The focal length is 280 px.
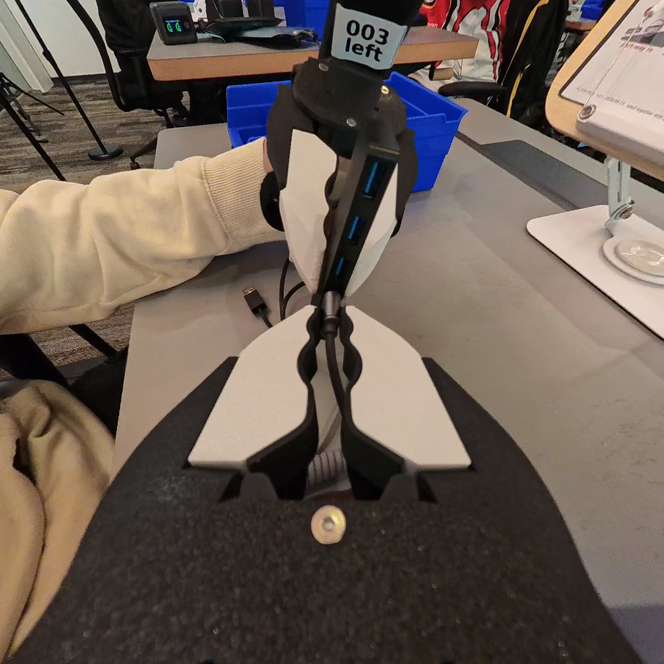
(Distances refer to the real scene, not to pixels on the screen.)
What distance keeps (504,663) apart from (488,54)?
1.525m

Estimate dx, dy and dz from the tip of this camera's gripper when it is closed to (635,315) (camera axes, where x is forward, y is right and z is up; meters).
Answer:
(0.137, 0.307, 0.007)

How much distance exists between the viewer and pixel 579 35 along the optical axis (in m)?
1.841

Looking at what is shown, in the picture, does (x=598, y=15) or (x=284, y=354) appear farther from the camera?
(x=598, y=15)

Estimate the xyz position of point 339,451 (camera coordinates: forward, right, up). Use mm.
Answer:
(206, 5, -88)

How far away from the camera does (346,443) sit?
0.073 meters

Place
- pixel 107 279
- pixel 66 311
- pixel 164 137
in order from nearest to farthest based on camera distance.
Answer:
pixel 107 279
pixel 66 311
pixel 164 137

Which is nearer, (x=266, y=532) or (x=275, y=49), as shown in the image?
(x=266, y=532)

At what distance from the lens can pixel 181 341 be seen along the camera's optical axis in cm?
26.5

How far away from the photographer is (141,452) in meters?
0.065

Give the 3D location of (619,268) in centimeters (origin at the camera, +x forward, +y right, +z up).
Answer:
(31.9, 33.0, 7.3)

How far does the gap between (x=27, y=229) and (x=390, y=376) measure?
349 millimetres

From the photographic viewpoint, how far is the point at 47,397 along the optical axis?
335 mm

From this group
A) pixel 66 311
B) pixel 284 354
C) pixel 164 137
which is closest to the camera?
pixel 284 354

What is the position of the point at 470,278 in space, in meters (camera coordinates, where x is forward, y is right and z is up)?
(0.319, 0.158, 0.061)

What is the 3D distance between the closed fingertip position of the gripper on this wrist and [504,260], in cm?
29.7

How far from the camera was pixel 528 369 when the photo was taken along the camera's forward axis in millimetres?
249

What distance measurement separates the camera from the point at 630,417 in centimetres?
22.2

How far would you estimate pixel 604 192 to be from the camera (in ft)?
1.428

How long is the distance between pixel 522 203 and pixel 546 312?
22.4 cm

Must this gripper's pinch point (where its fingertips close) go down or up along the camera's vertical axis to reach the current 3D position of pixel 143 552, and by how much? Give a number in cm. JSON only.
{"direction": "down", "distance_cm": 4.6}

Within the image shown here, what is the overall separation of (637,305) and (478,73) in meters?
1.207

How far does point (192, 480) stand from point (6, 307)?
357 millimetres

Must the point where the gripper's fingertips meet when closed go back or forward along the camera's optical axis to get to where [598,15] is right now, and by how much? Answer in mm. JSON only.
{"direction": "forward", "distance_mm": 1679}

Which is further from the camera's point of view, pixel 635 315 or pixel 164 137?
pixel 164 137

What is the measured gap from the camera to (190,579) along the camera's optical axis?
0.140 ft
